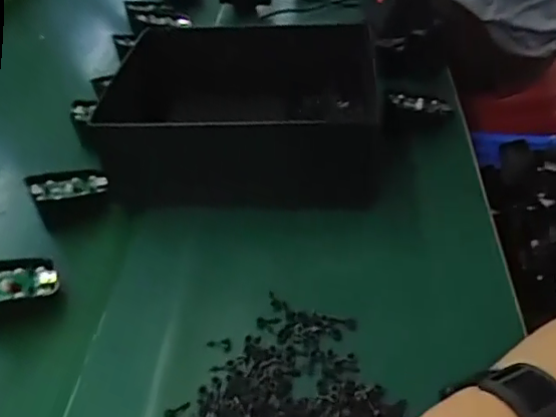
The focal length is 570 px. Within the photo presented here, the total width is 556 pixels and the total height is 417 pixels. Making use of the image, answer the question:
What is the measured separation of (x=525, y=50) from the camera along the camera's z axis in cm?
92.2

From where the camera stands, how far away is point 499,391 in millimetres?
270

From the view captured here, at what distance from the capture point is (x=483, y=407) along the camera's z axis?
0.266 metres

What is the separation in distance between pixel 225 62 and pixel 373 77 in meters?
0.146

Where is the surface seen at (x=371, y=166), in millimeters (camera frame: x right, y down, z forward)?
(79, -35, 479)

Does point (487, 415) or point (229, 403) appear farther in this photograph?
point (229, 403)

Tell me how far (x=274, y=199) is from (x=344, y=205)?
0.198 feet

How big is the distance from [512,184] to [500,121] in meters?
0.388

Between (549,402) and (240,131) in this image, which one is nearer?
(549,402)

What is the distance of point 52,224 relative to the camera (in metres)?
0.500

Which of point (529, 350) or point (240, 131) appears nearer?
point (529, 350)

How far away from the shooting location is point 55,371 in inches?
15.89

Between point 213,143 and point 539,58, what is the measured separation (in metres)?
0.714

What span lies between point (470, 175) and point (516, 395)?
0.903 feet

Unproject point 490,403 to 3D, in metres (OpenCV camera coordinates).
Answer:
(0.099, 0.091, 0.266)

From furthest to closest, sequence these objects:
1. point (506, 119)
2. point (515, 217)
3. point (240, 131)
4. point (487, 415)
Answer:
point (506, 119), point (515, 217), point (240, 131), point (487, 415)

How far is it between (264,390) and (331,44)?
32.2 centimetres

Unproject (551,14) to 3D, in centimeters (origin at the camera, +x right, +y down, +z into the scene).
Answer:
(42.1, -29.9, 87.8)

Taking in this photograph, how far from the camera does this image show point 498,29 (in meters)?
0.891

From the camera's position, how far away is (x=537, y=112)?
41.94 inches

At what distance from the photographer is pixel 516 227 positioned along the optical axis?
2.283 ft

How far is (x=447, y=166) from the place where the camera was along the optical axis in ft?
1.683

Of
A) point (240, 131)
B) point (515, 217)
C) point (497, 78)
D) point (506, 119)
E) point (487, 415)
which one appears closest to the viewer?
point (487, 415)
